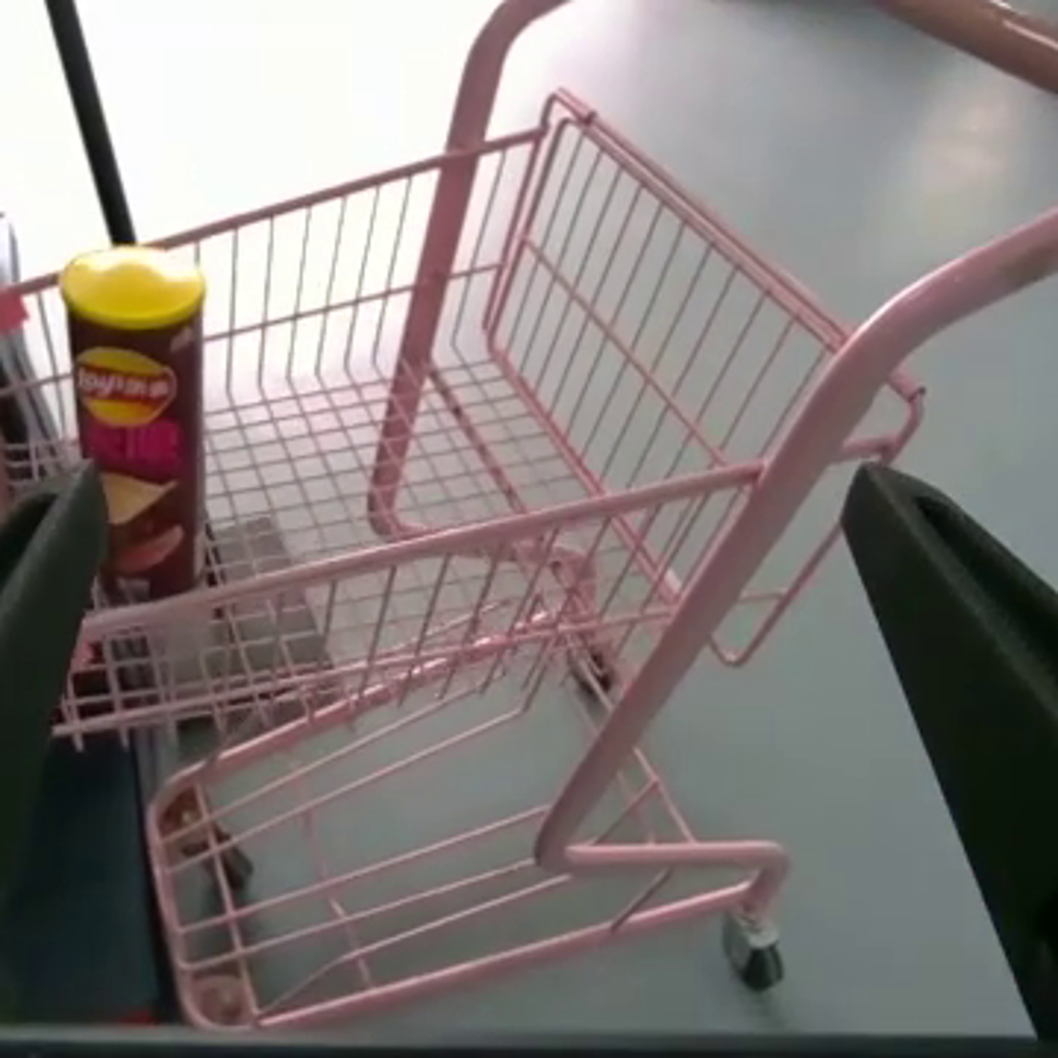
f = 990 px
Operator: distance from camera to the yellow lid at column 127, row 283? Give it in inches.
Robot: 18.7 inches
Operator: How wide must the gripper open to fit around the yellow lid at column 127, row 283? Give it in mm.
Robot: 67 millimetres
